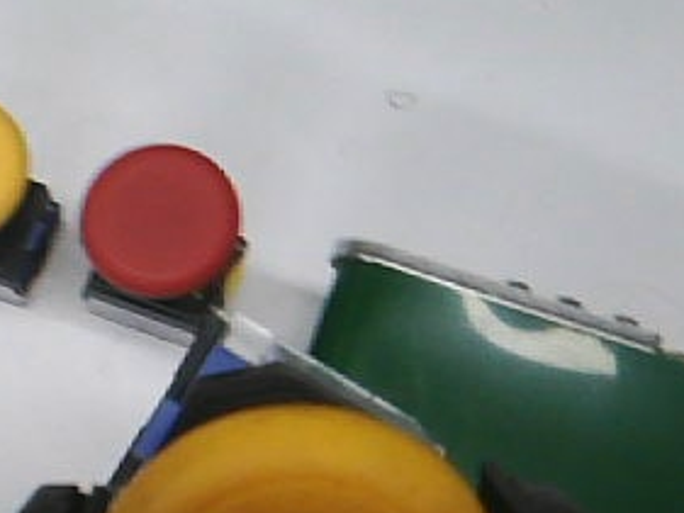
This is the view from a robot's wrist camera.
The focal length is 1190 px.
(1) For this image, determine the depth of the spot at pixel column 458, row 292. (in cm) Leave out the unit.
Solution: 28.8
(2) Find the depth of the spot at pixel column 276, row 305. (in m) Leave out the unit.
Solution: 0.352
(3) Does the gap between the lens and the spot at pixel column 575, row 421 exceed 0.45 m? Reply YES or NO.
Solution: NO
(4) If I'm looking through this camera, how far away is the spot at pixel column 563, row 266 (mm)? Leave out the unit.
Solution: 366
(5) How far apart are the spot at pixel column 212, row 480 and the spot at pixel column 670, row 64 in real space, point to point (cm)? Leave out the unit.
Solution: 32.0
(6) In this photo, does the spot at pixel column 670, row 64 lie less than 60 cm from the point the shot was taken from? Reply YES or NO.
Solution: YES
